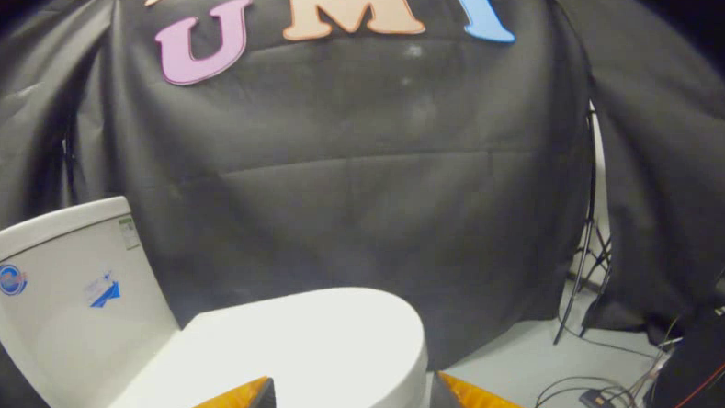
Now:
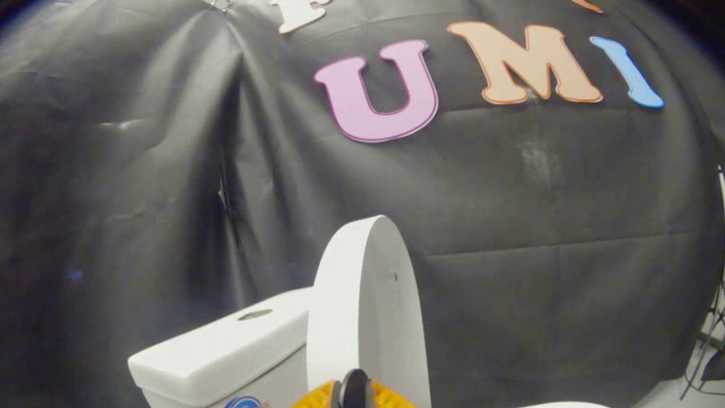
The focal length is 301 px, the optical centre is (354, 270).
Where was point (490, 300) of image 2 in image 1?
[279, 214]
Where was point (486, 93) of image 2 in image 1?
[287, 31]
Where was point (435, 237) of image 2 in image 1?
[228, 158]
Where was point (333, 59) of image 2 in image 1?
[173, 21]
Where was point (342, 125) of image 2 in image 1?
[166, 73]
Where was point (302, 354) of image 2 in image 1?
[63, 239]
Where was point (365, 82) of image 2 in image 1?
[192, 36]
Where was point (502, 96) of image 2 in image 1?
[302, 32]
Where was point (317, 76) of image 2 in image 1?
[157, 37]
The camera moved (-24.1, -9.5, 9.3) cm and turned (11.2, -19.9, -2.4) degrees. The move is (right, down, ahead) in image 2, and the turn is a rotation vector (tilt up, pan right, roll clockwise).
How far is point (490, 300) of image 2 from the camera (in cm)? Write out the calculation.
In image 1: (279, 214)
Lens distortion: too large to triangulate
Depth ≈ 65.1 cm
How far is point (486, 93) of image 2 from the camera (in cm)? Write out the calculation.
In image 1: (287, 31)
Lens distortion: too large to triangulate
Depth ≈ 55.0 cm
